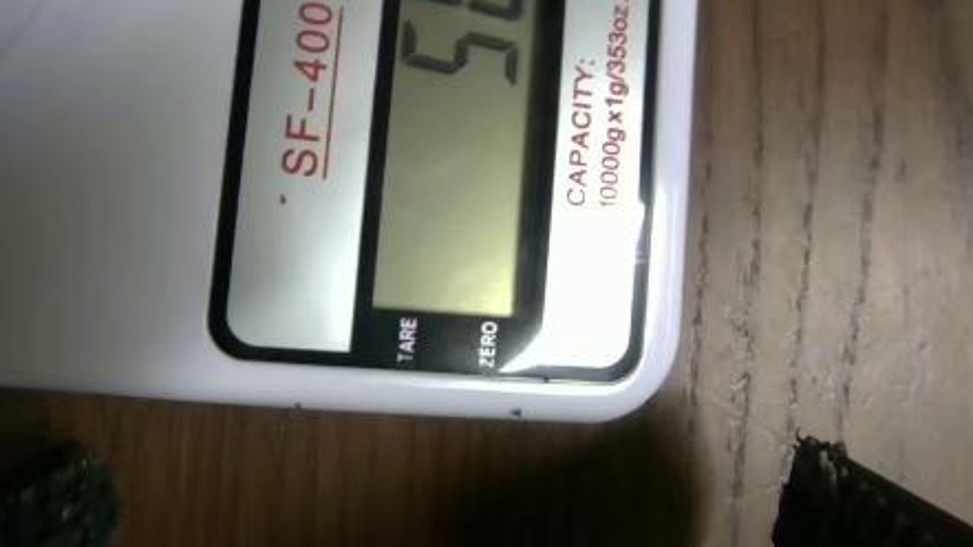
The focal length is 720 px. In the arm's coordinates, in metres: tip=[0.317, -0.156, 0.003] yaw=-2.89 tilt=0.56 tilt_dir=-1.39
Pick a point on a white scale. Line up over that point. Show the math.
White scale: at (215, 109)
Where the gripper would land: (442, 469)
Gap right in the image ≈ -0.030 m
Gap up in the image ≈ 0.049 m
Image right, in the arm's axes = (cos(yaw), sin(yaw)) = (cos(-2.89), sin(-2.89)) = (-0.969, -0.249)
Image up, in the arm's axes = (-sin(yaw), cos(yaw)) = (0.249, -0.969)
Move = gap right × image right + gap up × image up = -0.030 × (-0.969, -0.249) + 0.049 × (0.249, -0.969) = (0.041, -0.040) m
New position = tip + move = (0.317, -0.156) + (0.041, -0.040) = (0.358, -0.196) m
Distance to move = √(0.041² + (-0.040)²) = 0.057 m
Lined up before the move (within 0.02 m)? 0.057 ≥ 0.02, so no
